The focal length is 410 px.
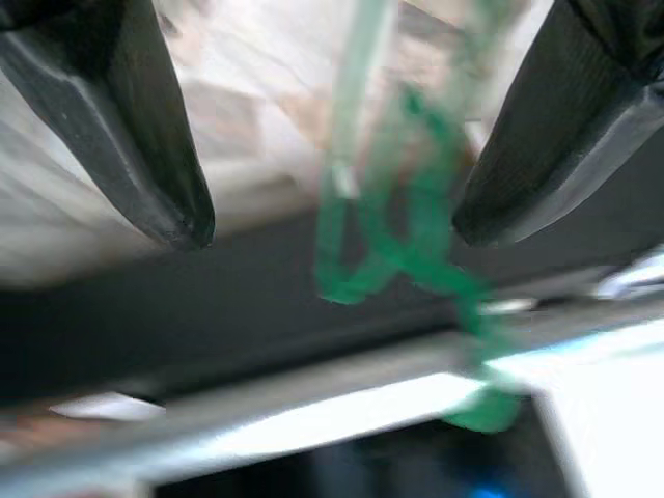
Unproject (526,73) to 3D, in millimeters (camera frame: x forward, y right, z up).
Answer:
(74, 35, 33)

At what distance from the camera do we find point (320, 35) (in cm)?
87.3

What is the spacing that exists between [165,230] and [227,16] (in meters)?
0.884

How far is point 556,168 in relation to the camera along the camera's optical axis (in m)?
0.070

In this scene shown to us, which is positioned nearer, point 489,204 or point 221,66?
point 489,204

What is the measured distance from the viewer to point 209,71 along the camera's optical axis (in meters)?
0.891

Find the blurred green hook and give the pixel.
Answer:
(414, 249)

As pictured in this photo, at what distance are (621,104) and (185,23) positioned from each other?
0.925 meters

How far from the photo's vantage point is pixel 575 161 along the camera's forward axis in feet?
0.223

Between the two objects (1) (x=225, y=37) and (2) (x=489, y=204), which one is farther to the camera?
(1) (x=225, y=37)

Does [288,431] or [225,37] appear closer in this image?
[288,431]

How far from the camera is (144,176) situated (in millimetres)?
68

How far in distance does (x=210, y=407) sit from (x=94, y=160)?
0.302 feet

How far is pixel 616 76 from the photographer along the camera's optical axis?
0.063 meters

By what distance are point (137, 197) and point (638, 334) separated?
195 millimetres

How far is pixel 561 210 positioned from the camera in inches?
3.04

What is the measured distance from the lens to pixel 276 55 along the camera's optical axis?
35.11 inches

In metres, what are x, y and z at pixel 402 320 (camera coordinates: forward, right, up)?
(0.806, 0.136, -0.121)
